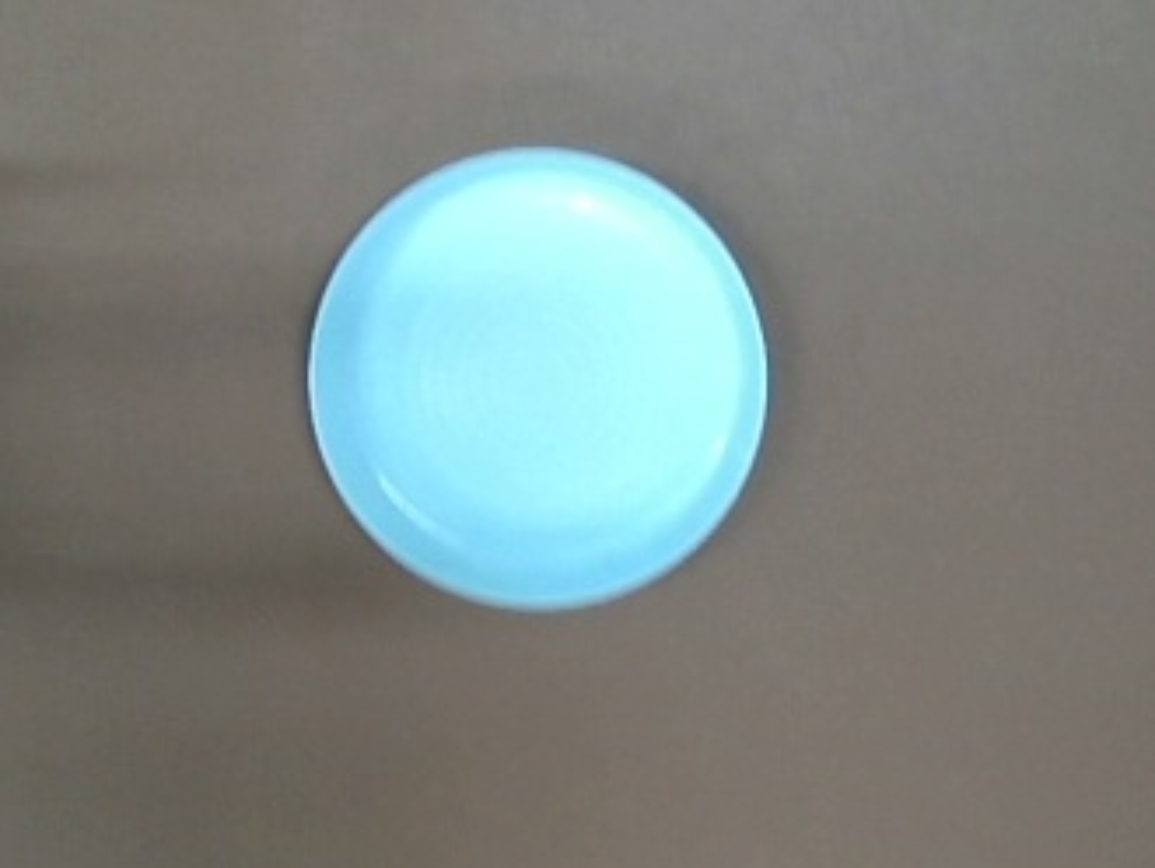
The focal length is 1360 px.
the plate located at [540, 376] width estimate = 184 mm
